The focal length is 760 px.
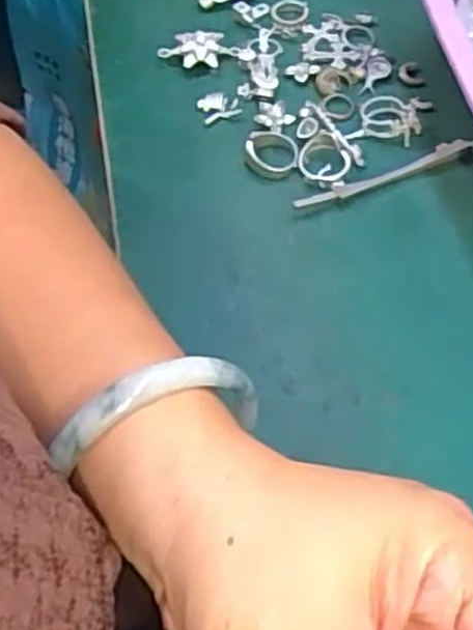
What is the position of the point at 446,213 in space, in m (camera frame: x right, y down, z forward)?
(0.103, -0.049, 0.362)

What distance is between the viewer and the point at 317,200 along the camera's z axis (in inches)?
14.40

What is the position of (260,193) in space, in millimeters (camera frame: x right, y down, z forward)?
(12, -61, 377)

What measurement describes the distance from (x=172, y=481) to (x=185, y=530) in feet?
0.044

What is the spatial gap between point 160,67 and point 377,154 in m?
0.137

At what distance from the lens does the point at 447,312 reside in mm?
332

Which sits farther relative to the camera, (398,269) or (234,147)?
(234,147)

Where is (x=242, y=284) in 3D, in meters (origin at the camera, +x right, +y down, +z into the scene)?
(0.003, -0.015, 0.350)

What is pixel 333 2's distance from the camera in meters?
0.445

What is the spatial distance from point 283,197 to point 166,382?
162mm

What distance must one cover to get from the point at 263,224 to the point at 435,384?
4.37 inches

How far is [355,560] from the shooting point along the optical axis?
19.7 centimetres

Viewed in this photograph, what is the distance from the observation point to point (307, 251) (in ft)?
1.171

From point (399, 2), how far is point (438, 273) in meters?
0.199

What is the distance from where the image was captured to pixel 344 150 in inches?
14.94

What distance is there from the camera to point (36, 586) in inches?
7.82

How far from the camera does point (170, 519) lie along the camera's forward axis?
21.5cm

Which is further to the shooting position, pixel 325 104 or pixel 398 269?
pixel 325 104

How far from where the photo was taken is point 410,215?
36.5 cm
